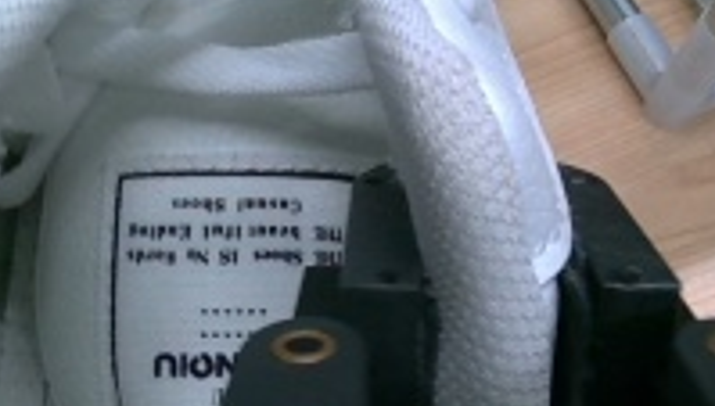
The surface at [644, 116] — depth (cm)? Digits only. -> 18.6
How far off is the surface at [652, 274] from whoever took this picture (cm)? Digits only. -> 7.9
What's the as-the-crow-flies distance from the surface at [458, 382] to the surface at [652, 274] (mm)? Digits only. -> 23
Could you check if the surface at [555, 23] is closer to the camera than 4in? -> Nope.
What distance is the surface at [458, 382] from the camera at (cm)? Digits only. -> 8.2
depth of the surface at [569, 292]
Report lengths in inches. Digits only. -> 3.2
